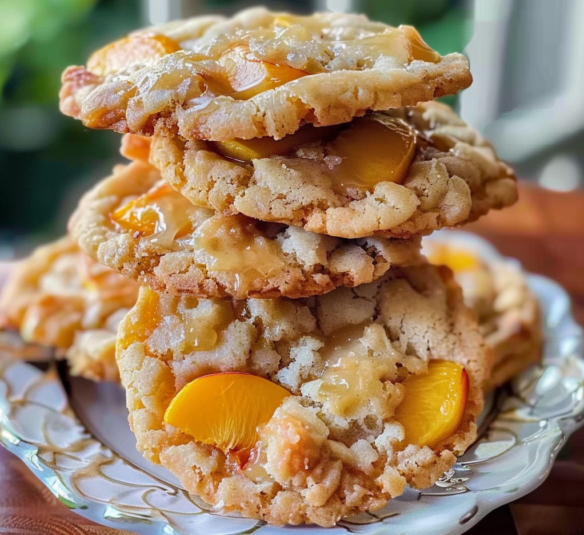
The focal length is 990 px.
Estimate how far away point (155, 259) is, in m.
0.227
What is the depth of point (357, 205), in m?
0.218
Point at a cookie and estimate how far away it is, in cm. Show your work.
Location: (256, 75)
Endpoints: (63, 89), (466, 60)
Apparent span = sqrt((466 - 63)^2 + (89 - 60)^2) = 404 px
Actual span ≈ 8.9 cm
Depth = focal length * actual span / apparent span = 990 * 8.9 / 404 = 21.8 cm
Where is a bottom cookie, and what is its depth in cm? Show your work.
Location: (307, 393)
Endpoints: (128, 405), (482, 381)
Apparent span = sqrt((482 - 128)^2 + (405 - 381)^2) = 355 px
Actual span ≈ 8.2 cm
Depth = focal length * actual span / apparent span = 990 * 8.2 / 355 = 22.9 cm
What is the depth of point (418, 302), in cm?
24.8
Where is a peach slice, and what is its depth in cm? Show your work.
Location: (270, 143)
Endpoints: (215, 151), (337, 130)
Apparent span = sqrt((337 - 215)^2 + (151 - 130)^2) = 124 px
Actual span ≈ 2.8 cm
Depth = focal length * actual span / apparent span = 990 * 2.8 / 124 = 22.4 cm
